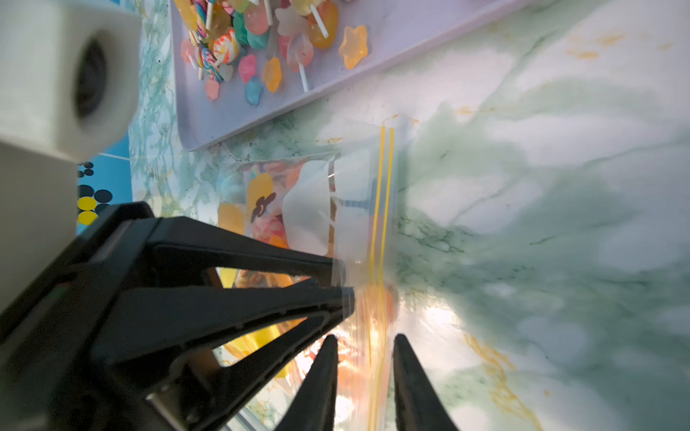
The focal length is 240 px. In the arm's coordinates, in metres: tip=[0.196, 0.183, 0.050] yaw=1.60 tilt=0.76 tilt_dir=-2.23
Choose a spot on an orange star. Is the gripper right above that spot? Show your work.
Orange star: pixel (353, 50)
Where the gripper would land: (407, 310)
Gap right in the image ~ -0.029 m
Gap up in the image ~ 0.135 m
Image right, in the arm's axes = (cos(yaw), sin(yaw)) = (cos(1.60), sin(1.60)) = (-0.029, 1.000)
Image up, in the arm's axes = (-sin(yaw), cos(yaw)) = (-1.000, -0.029)
Move = gap right * image right + gap up * image up = -0.029 * (-0.029, 1.000) + 0.135 * (-1.000, -0.029) = (-0.134, -0.033) m
Target = tip + move = (0.196, 0.183) + (-0.134, -0.033) = (0.062, 0.150) m
Length of the move = sqrt((-0.134)**2 + (-0.033)**2) = 0.138 m
Lined up (within 0.02 m)? 0.138 >= 0.02, so no
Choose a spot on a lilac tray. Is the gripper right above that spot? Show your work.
Lilac tray: pixel (406, 29)
Where the gripper would land: (407, 310)
Gap right in the image ~ 0.001 m
Gap up in the image ~ 0.137 m
Image right, in the arm's axes = (cos(yaw), sin(yaw)) = (cos(1.60), sin(1.60)) = (-0.029, 1.000)
Image up, in the arm's axes = (-sin(yaw), cos(yaw)) = (-1.000, -0.029)
Move = gap right * image right + gap up * image up = 0.001 * (-0.029, 1.000) + 0.137 * (-1.000, -0.029) = (-0.137, -0.003) m
Target = tip + move = (0.196, 0.183) + (-0.137, -0.003) = (0.059, 0.180) m
Length of the move = sqrt((-0.137)**2 + (-0.003)**2) = 0.137 m
Lined up (within 0.02 m)? 0.137 >= 0.02, so no
